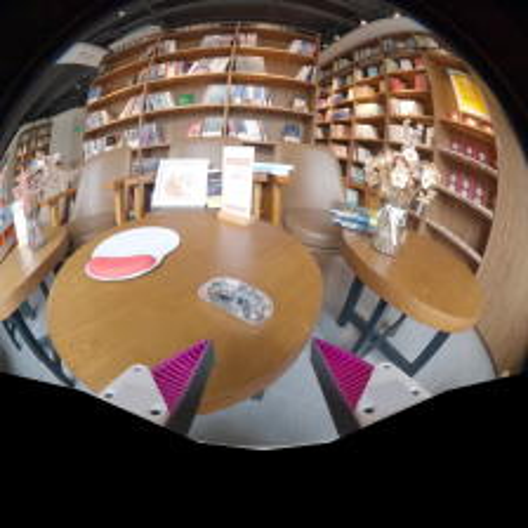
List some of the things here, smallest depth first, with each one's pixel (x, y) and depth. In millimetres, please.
- white and red mouse pad: [133, 253]; 394 mm
- glass vase: [392, 218]; 460 mm
- white sign stand: [239, 161]; 513 mm
- framed picture: [177, 182]; 1010 mm
- beige leather chair: [189, 147]; 1039 mm
- beige leather chair: [317, 173]; 1179 mm
- book: [185, 100]; 1522 mm
- book: [213, 126]; 1632 mm
- book: [300, 104]; 1666 mm
- book: [194, 128]; 1791 mm
- book: [291, 133]; 1864 mm

